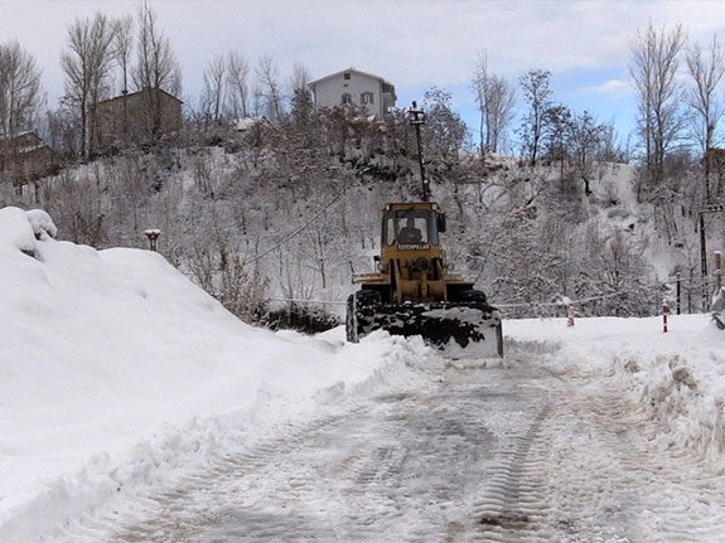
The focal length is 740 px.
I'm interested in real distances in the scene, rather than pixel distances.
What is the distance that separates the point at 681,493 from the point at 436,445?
87.8 inches

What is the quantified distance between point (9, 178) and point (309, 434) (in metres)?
49.9

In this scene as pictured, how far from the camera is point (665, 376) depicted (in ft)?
26.8

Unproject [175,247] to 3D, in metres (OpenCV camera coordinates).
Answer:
(-9.41, -1.21, 37.67)

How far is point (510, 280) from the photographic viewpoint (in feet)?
118

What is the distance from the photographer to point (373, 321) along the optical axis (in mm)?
14217

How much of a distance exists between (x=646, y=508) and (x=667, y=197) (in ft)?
154

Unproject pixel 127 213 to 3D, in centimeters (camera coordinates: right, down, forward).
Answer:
(-1506, -373, 4800)

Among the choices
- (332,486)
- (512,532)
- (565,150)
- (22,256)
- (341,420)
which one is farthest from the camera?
(565,150)

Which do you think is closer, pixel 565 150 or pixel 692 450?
pixel 692 450

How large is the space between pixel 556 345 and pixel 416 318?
4549 mm

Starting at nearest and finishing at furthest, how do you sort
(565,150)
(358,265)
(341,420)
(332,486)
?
(332,486) → (341,420) → (358,265) → (565,150)

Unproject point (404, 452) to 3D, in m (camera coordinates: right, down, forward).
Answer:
(0.36, 1.59, 6.49)

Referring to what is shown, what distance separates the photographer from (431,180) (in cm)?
5243

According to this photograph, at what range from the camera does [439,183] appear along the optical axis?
171ft

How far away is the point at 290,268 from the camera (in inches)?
1713

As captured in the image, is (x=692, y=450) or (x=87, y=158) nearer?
(x=692, y=450)

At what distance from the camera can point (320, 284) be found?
139ft

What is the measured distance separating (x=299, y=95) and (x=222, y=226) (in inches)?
734

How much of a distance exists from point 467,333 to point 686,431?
762cm

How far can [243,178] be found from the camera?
2079 inches

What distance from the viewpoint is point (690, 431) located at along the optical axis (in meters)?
6.51
